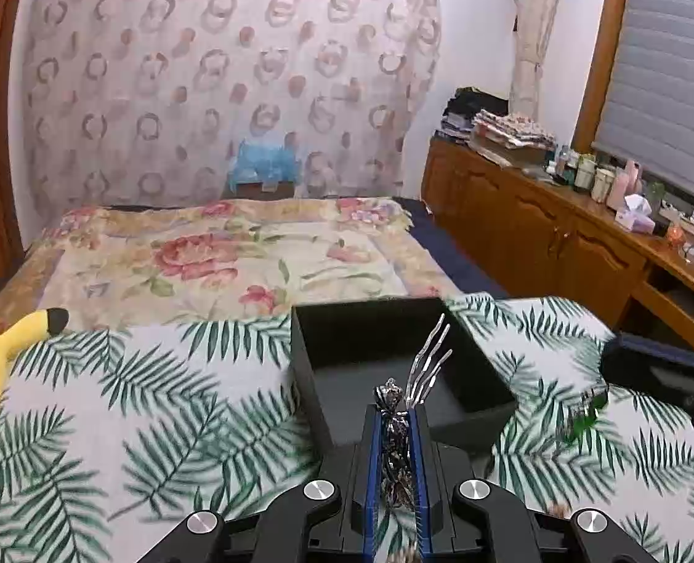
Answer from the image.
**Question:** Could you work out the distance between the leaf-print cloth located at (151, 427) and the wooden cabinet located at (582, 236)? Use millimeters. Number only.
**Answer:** 1472

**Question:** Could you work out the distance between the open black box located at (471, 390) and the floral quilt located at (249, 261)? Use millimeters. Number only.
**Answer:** 868

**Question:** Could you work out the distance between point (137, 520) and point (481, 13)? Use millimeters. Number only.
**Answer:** 2580

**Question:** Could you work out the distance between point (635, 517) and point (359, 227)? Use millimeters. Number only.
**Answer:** 1224

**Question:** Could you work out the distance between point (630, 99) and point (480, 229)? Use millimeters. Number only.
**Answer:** 1085

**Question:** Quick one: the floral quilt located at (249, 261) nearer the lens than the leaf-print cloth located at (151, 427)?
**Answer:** No

